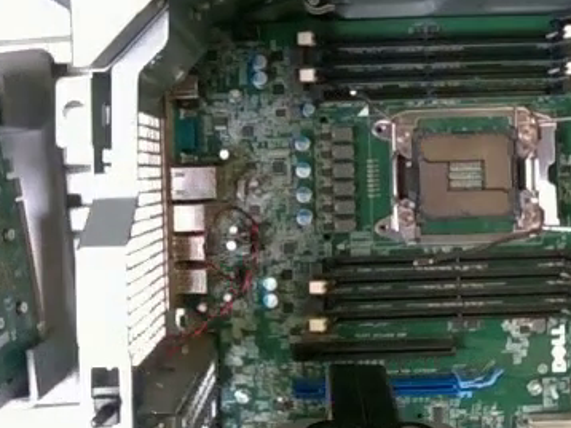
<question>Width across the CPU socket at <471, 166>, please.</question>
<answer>0.087 meters</answer>
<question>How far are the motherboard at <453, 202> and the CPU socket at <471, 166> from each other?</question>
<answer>0.022 meters</answer>
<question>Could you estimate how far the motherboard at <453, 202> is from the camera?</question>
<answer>0.356 meters</answer>
